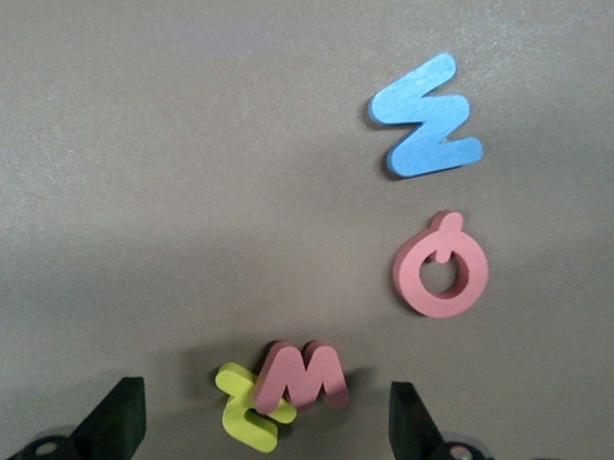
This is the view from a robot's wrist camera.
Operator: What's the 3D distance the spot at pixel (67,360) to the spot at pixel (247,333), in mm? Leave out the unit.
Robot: 69
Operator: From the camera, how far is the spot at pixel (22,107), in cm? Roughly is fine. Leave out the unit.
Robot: 15
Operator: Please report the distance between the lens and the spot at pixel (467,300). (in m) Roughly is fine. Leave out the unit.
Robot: 0.16
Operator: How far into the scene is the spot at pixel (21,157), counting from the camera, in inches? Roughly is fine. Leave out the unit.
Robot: 6
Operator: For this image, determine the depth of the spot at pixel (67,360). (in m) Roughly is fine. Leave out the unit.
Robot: 0.16
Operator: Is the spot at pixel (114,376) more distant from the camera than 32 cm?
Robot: No.
